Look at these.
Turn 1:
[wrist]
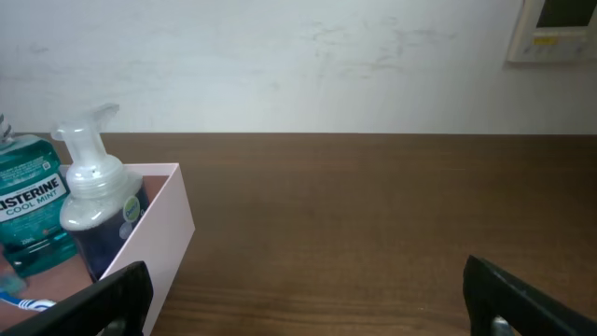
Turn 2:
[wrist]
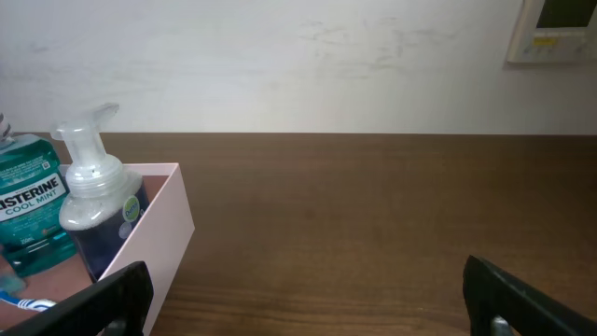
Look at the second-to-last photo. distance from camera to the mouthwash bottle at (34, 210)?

Looks like 296mm.

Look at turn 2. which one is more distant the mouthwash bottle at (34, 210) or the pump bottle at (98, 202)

The mouthwash bottle is farther.

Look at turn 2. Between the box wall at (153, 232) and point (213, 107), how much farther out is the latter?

Around 358mm, I think.

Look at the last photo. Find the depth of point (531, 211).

389mm.

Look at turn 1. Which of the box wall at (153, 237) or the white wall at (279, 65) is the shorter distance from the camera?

The box wall sits closer.

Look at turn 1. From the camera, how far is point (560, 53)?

Depth: 513mm.

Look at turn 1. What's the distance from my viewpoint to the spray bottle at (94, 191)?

It's about 245mm away.

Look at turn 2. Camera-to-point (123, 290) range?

Depth: 76mm.

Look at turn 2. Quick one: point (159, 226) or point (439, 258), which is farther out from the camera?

Point (439, 258) is more distant.

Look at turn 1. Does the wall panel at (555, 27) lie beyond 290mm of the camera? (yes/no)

yes

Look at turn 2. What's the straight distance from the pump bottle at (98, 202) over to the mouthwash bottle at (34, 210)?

Around 110mm.

